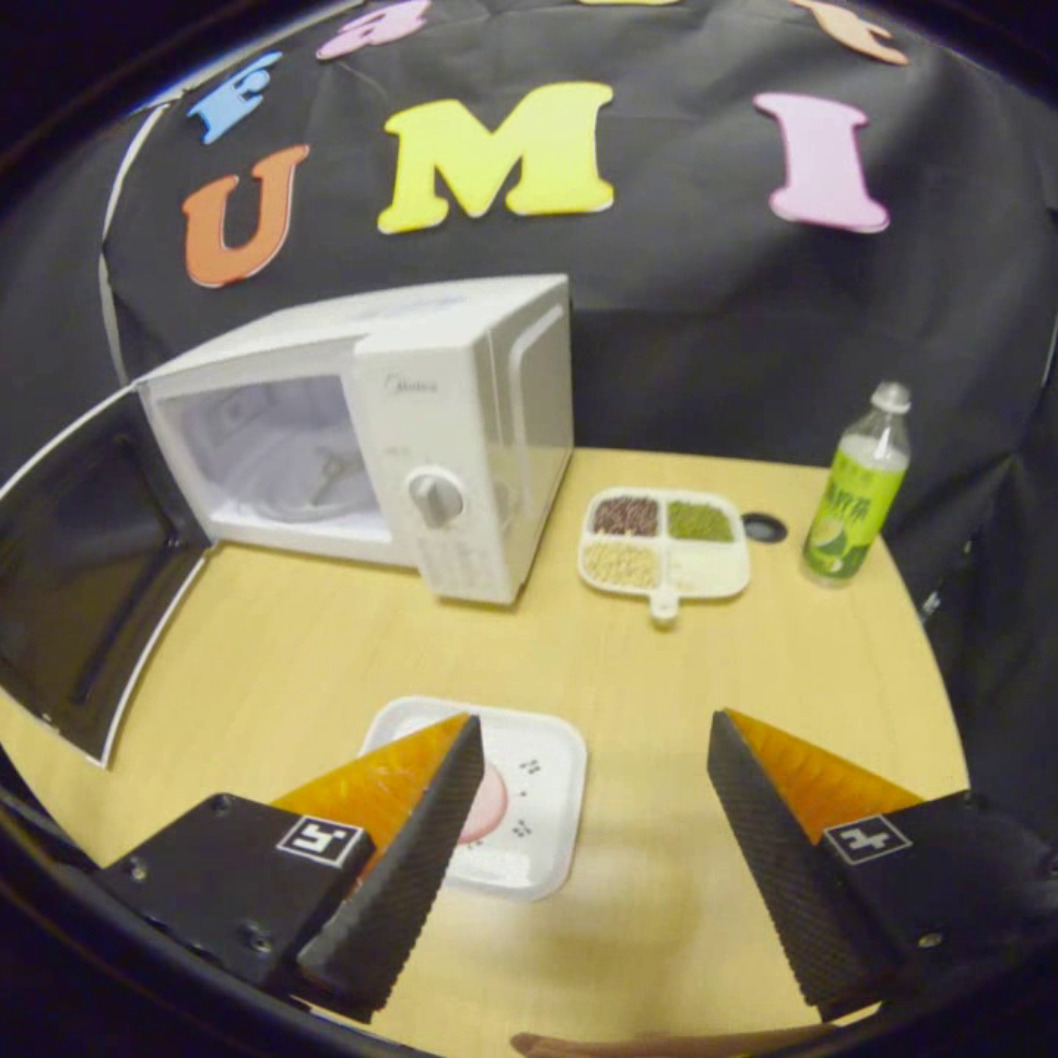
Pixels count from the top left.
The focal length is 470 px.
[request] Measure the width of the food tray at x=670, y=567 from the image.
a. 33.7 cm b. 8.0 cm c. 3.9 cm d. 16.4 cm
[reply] d. 16.4 cm
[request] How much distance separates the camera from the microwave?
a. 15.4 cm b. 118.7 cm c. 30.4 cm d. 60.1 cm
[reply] c. 30.4 cm
